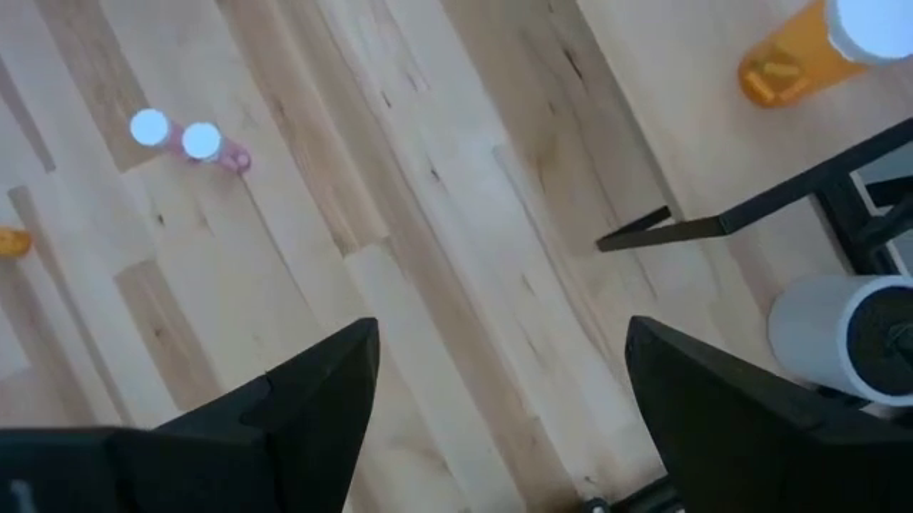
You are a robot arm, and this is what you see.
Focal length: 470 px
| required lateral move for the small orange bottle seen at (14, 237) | left |
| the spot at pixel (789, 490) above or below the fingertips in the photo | below |
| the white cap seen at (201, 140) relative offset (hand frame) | 0.20 metres left / 0.02 metres up / 0.24 metres forward |
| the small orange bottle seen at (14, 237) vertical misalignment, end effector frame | 0.06 metres down |
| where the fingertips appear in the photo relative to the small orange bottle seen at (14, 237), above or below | below |
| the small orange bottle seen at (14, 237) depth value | 0.37 metres |
